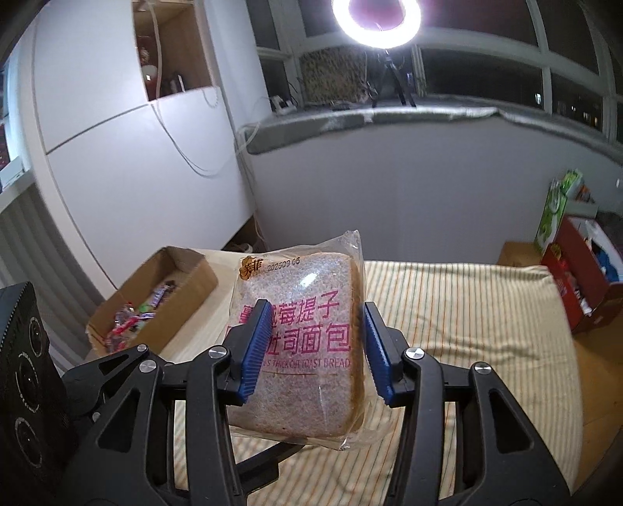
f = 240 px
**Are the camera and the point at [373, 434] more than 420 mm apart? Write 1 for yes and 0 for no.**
0

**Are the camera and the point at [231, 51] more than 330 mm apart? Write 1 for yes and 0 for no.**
1

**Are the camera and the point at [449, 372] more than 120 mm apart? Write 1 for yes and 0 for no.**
0

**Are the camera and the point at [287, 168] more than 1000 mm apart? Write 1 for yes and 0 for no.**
0

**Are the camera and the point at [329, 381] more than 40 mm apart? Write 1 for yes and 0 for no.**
1

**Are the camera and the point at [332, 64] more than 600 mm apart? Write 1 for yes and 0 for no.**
1

